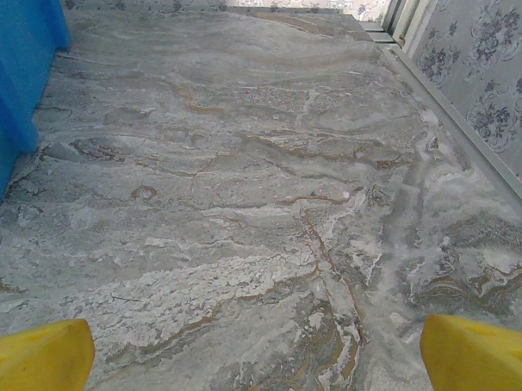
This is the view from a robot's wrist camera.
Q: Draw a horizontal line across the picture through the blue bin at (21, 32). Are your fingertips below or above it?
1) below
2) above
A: 1
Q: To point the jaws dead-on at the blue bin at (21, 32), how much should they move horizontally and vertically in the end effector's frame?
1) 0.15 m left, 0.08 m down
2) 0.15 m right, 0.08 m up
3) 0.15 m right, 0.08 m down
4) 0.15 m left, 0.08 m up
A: 4
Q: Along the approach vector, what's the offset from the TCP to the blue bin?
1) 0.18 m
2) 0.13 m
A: 1
